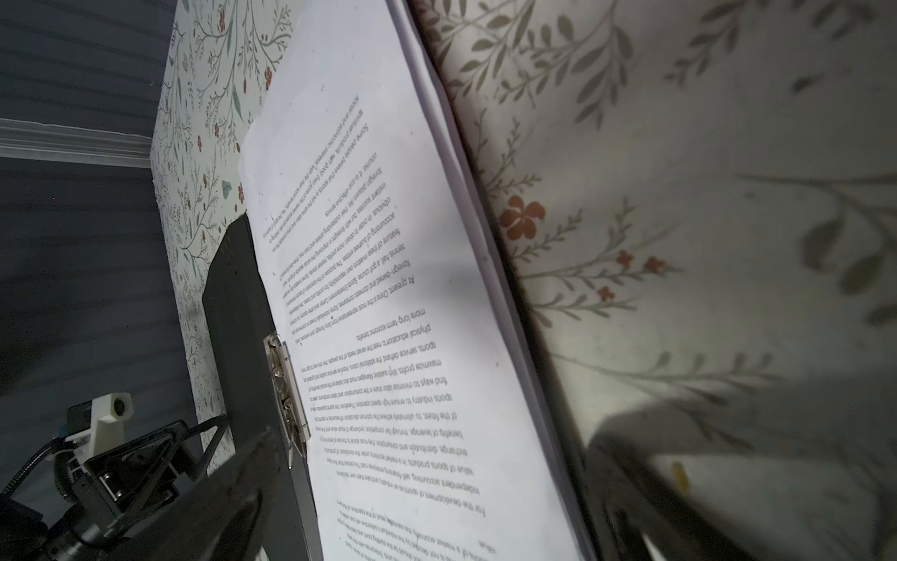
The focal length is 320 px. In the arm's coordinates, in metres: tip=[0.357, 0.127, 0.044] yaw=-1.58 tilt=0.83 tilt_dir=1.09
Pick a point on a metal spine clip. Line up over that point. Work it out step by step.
Metal spine clip: pixel (294, 423)
Where the gripper would land: (482, 415)
Error right in the image ≈ -0.173 m
Error up in the image ≈ -0.076 m
Image right, in the arm's axes = (cos(yaw), sin(yaw)) = (cos(-1.58), sin(-1.58)) = (-0.009, -1.000)
Image up, in the arm's axes = (-sin(yaw), cos(yaw)) = (1.000, -0.009)
Move = error right · image right + error up · image up = -0.173 · (-0.009, -1.000) + (-0.076) · (1.000, -0.009) = (-0.074, 0.174) m
Goal = tip + move = (0.357, 0.127) + (-0.074, 0.174) = (0.283, 0.301) m
Distance to move = √((-0.074)² + 0.174²) = 0.189 m
Already lined up (within 0.02 m)? 0.189 ≥ 0.02, so no
